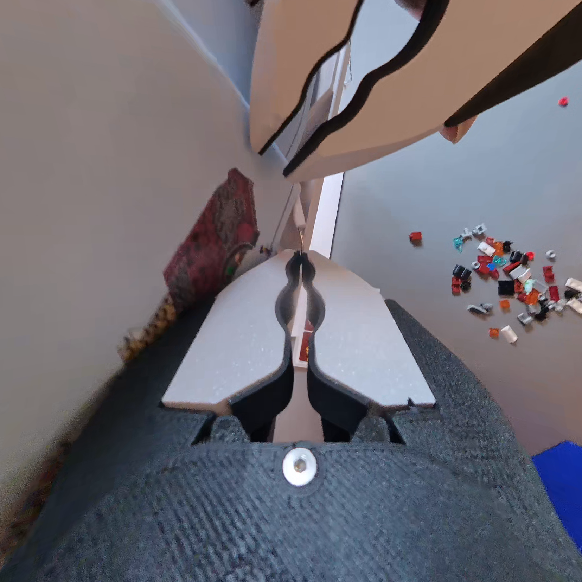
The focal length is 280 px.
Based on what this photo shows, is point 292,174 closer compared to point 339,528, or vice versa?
point 339,528

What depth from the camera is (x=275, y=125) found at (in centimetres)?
8.8

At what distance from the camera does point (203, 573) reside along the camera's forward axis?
4.2cm

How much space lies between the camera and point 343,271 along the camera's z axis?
110 mm

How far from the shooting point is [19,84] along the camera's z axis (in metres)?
0.04

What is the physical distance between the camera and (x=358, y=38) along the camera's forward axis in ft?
1.00

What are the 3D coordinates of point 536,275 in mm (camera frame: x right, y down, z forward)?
(270, -19, 300)

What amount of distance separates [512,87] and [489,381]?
31.7 centimetres

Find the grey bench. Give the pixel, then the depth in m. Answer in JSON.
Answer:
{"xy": [439, 191], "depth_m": 0.304}

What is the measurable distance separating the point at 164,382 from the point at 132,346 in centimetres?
1.4

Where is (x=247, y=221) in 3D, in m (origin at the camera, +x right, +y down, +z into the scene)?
(-0.016, -0.027, 0.107)

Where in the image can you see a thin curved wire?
[301, 239]

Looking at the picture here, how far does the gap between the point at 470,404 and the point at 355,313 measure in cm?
3.7

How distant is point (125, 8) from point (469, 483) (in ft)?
0.35

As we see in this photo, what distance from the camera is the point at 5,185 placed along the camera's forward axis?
4.5 centimetres

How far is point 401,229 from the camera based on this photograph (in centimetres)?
30.9

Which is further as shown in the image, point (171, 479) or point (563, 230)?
point (563, 230)

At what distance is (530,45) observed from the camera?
0.227 feet

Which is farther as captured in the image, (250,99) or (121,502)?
(250,99)
